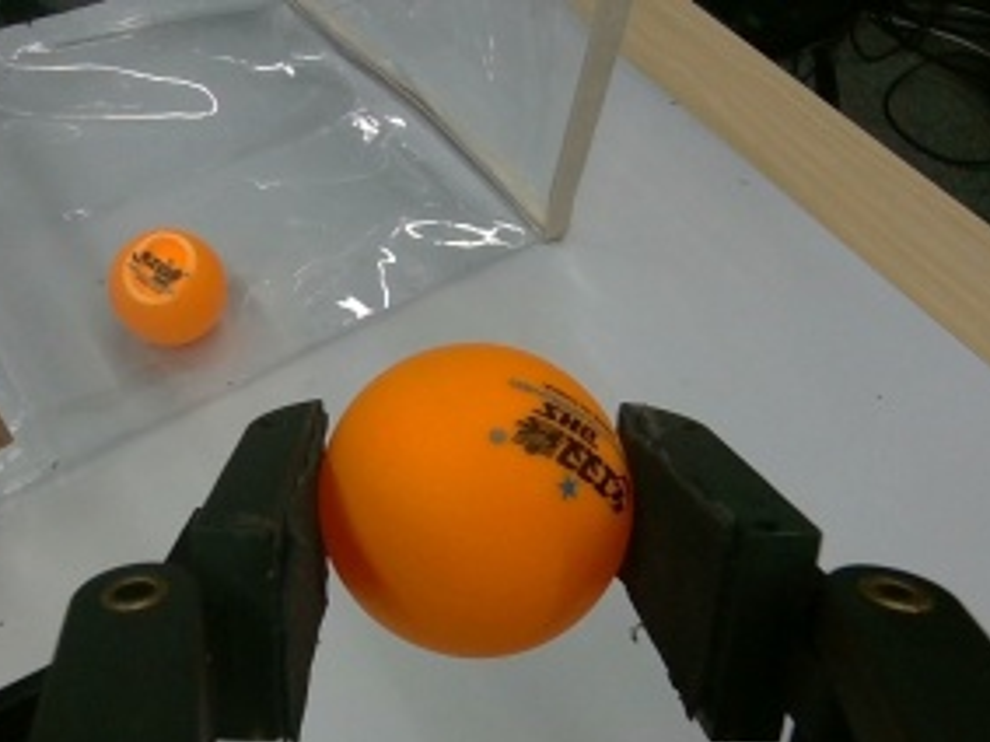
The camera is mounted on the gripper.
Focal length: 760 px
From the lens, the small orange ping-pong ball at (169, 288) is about 251 millimeters away.
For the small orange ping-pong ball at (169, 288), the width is 37 millimeters.
